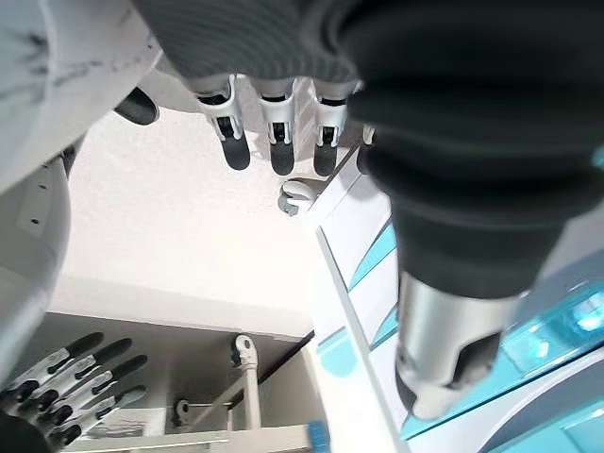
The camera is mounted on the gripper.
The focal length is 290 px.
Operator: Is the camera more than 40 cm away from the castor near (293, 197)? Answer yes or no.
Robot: Yes.
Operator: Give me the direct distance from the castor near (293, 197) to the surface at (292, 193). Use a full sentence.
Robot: The castor near (293, 197) and the surface at (292, 193) are 1.3 cm apart.
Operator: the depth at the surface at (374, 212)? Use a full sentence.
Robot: In this image, the depth of the surface at (374, 212) is roughly 54.2 cm.
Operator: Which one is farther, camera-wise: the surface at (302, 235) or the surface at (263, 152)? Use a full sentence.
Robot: In terms of distance to the camera, between the surface at (302, 235) and the surface at (263, 152) the larger belongs to the surface at (302, 235).
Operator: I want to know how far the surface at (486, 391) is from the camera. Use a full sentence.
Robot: By my estimate, the surface at (486, 391) is 31.7 cm from the camera.
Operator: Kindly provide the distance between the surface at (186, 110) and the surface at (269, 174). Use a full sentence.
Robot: The estimated distance from the surface at (269, 174) to the surface at (186, 110) is 25.7 cm.
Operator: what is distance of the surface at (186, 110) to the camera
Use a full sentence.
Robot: Relative to the camera, the surface at (186, 110) sits at a depth of 67.6 cm.
